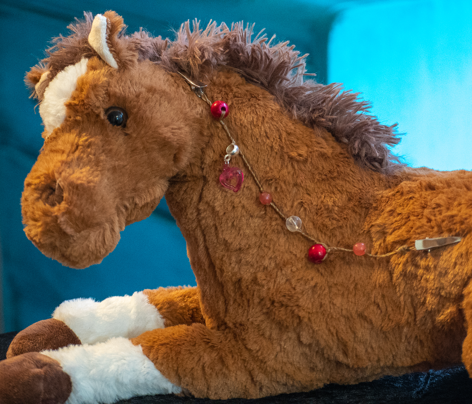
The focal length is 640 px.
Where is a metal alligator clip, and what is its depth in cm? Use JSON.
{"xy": [435, 242], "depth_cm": 42.9}
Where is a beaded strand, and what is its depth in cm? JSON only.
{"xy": [267, 199], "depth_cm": 45.5}
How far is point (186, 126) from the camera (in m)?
0.453
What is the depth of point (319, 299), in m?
0.447
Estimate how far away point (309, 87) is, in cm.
48.3
